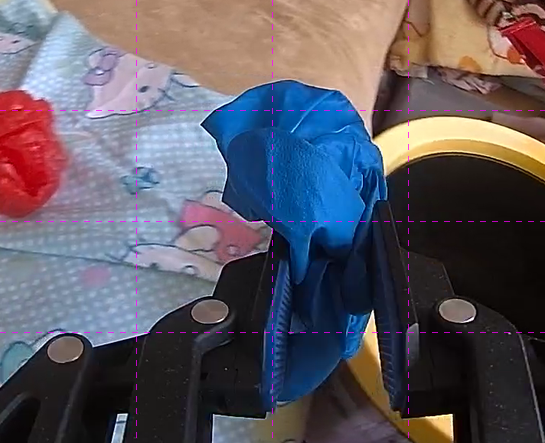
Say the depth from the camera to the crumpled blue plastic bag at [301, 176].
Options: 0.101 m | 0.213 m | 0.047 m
0.101 m
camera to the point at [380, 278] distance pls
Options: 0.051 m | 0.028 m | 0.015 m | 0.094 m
0.094 m
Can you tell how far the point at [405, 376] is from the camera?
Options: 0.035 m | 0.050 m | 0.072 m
0.072 m
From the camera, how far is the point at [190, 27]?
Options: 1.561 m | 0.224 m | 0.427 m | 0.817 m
0.427 m
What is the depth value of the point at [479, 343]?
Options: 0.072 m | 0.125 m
0.072 m
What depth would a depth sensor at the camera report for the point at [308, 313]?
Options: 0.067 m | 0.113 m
0.113 m
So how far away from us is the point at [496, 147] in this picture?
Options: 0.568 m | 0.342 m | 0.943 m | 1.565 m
0.342 m
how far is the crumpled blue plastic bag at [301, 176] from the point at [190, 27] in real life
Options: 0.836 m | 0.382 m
0.382 m
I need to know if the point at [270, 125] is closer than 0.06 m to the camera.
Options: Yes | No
No
